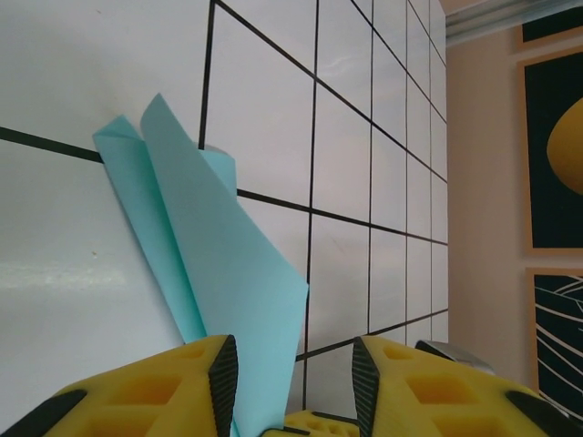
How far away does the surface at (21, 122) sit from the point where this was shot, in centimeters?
Around 11.9 cm.
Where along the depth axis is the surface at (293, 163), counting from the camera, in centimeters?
Around 24.2 cm.
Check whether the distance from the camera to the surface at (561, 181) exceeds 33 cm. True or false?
True.
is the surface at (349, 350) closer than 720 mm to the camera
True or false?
True.
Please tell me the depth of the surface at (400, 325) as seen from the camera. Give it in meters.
Around 0.389 m.
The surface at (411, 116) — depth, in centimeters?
Around 44.8 cm.
